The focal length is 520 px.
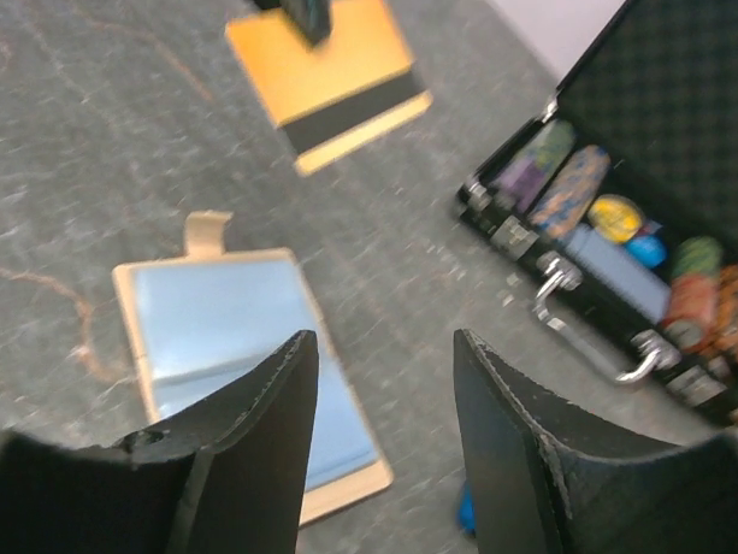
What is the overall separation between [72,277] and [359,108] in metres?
0.179

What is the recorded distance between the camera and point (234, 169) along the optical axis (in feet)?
1.211

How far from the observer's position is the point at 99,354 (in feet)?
0.844

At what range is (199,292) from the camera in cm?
27.7

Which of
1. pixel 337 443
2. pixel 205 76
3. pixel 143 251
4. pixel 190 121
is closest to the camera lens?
pixel 337 443

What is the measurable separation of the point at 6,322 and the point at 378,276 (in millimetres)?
211

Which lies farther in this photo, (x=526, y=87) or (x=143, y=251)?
(x=526, y=87)

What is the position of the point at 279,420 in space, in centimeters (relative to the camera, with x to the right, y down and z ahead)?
(-1.6, 2.6, 9.5)

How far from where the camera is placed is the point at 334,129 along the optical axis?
0.194 metres

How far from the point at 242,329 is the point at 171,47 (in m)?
0.271

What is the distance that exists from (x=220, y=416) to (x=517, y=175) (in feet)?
1.283

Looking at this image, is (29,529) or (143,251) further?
(143,251)

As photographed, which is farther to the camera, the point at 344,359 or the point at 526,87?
the point at 526,87

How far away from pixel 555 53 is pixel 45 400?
0.755 metres

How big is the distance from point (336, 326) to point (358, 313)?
0.76 inches

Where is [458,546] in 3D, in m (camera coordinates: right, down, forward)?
(0.047, 0.141, 0.269)

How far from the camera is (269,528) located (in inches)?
3.46

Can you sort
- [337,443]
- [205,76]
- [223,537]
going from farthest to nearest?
[205,76], [337,443], [223,537]

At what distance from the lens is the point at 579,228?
1.482 feet

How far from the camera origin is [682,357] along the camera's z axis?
0.382 m

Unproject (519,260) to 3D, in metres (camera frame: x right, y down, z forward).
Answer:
(0.123, -0.013, 0.418)

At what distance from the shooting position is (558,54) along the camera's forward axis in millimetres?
738

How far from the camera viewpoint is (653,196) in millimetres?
532
